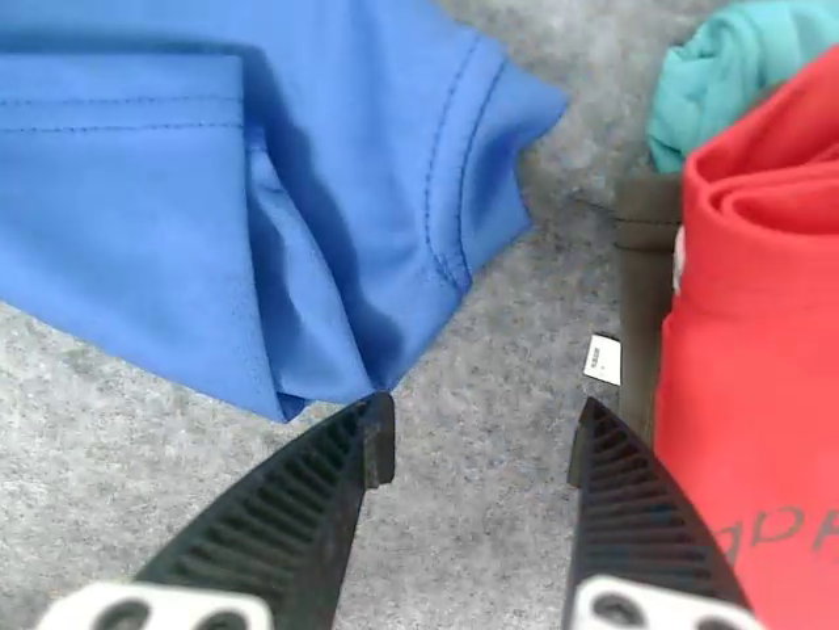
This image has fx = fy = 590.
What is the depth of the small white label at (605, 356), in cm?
19.2
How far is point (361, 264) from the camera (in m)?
0.170
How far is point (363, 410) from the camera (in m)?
0.125
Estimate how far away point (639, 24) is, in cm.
15.3
